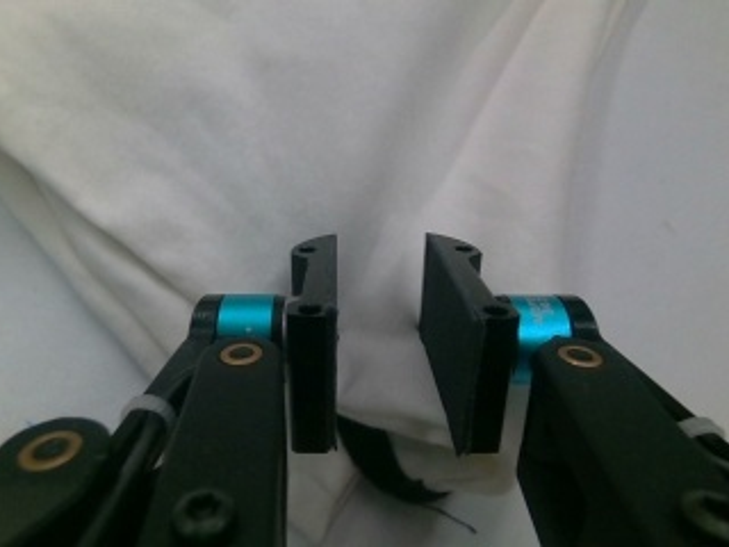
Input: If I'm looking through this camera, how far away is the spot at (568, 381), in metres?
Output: Approx. 0.064 metres
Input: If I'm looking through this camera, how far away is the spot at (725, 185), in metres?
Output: Approx. 0.157 metres
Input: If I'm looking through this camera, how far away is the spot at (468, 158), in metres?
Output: Approx. 0.135 metres
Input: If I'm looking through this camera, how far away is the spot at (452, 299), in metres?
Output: Approx. 0.082 metres
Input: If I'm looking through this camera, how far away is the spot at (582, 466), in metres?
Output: Approx. 0.055 metres
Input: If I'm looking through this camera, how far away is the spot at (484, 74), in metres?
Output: Approx. 0.155 metres
